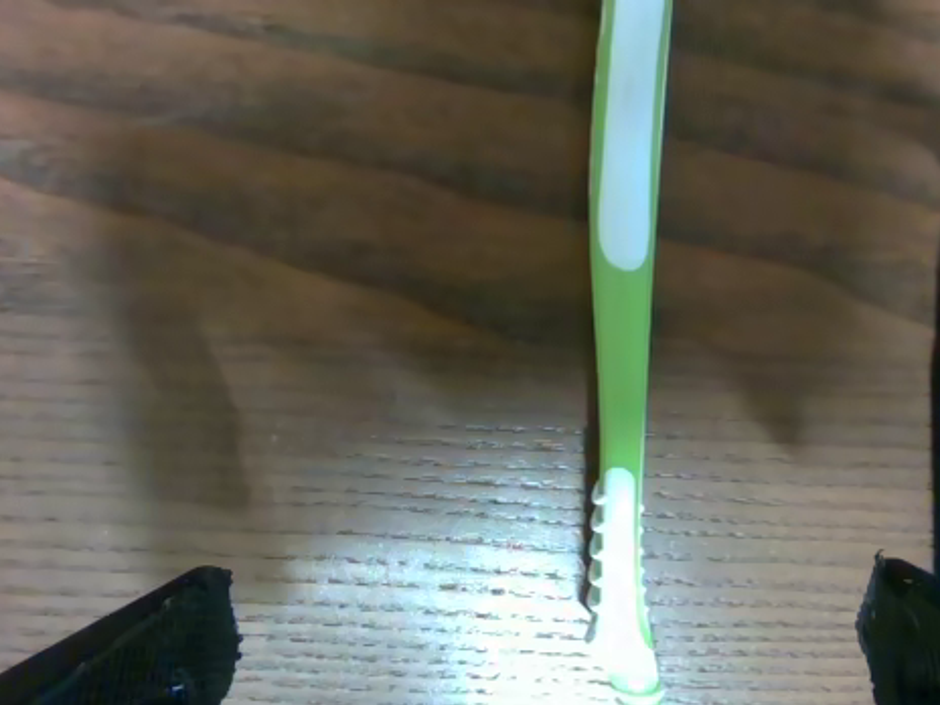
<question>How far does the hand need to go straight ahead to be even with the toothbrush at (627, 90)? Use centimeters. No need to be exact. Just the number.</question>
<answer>3</answer>
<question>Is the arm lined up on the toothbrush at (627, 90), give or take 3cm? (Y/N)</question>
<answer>N</answer>
